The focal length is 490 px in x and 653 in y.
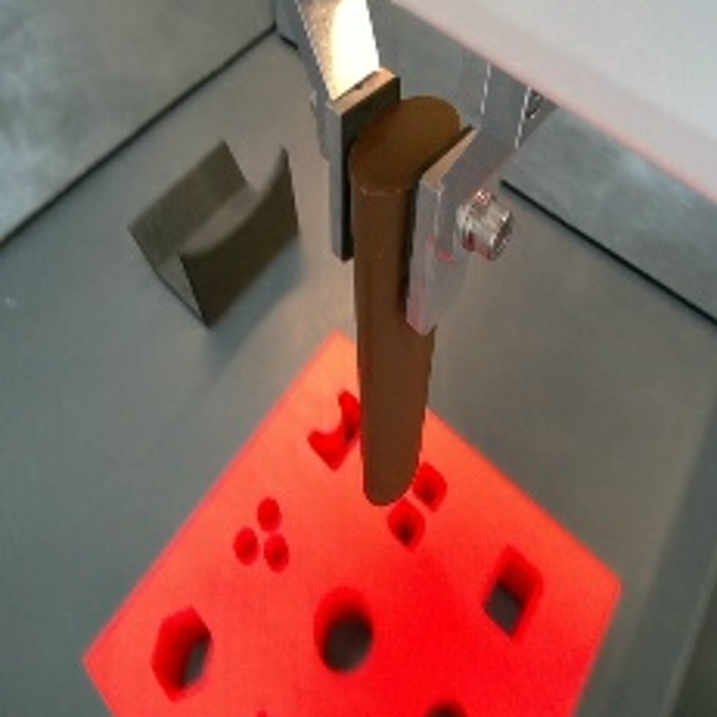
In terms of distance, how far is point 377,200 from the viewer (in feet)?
0.383

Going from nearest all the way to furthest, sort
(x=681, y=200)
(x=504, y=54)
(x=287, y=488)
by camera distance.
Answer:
(x=504, y=54) < (x=287, y=488) < (x=681, y=200)

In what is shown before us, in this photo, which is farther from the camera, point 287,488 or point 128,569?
point 128,569

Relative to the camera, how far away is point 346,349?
0.369 metres

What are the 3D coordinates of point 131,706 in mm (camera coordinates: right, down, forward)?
(-128, 148, 272)

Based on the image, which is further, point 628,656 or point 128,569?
point 128,569

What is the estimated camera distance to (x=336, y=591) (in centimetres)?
29.6

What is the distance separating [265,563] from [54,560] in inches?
7.08

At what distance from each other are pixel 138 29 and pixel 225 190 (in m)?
0.196

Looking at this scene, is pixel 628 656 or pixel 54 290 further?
pixel 54 290

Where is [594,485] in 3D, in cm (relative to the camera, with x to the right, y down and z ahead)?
(18.0, 7.3, 36.6)

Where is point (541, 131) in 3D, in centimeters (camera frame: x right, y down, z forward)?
(18.2, -16.9, 48.1)

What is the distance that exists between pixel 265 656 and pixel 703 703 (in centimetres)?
26.0

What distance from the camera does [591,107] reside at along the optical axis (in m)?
0.067

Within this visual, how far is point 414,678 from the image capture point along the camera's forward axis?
272 millimetres

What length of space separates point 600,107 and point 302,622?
0.272m

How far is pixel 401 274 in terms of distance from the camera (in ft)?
0.435

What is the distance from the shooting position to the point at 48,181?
0.521 m

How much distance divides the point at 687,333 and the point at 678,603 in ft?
0.603

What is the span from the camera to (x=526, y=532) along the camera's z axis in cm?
30.4

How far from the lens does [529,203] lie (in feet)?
1.628

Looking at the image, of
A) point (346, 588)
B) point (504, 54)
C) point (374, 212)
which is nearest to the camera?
point (504, 54)

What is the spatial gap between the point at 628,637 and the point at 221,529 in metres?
0.276
